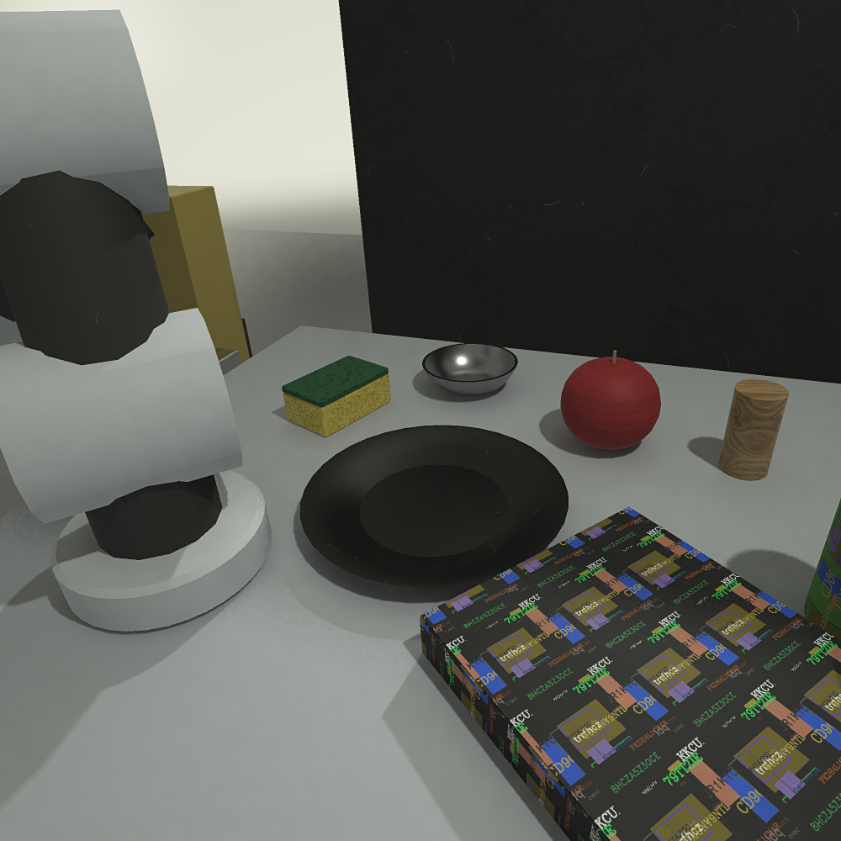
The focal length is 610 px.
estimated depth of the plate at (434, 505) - 46.2cm
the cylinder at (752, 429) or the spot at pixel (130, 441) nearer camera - the spot at pixel (130, 441)
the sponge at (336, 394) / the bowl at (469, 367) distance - 17.1cm
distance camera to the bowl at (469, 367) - 66.6cm
